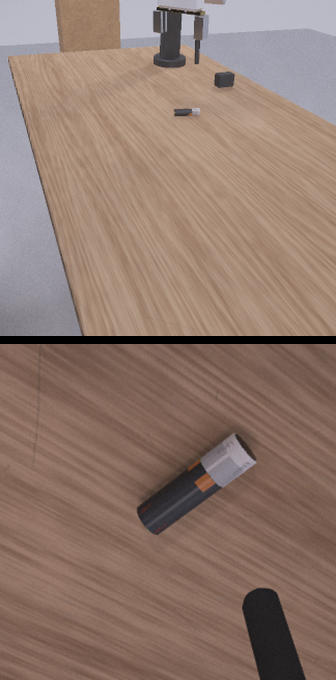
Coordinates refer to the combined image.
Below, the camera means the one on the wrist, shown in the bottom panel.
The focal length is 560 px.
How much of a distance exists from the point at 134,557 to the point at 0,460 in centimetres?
7.4

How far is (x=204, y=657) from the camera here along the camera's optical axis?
29.3 centimetres

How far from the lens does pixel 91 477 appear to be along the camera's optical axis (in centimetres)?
22.4

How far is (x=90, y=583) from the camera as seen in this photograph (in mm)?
257

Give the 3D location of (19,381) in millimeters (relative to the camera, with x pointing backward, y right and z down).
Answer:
(-197, -54, -47)

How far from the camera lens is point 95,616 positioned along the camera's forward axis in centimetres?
26.9

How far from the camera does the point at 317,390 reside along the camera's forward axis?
21.2 cm

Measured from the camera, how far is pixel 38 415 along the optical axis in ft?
0.675

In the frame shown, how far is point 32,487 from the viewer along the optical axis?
224 mm

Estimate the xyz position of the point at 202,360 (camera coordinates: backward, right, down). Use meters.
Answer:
(-0.200, 0.012, -0.055)

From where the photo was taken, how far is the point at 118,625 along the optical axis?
0.274 meters
